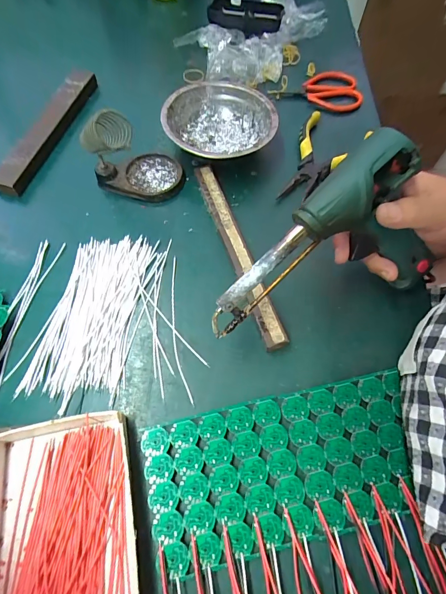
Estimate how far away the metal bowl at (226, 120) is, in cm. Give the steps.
Opposite edges: (160, 120), (278, 120)
Actual size: about 14.0 cm
Apparent size = 278 - 160 = 118 px
Focal length: about 330 px
Depth = focal length * actual size / apparent size = 330 * 14.0 / 118 = 39.2 cm
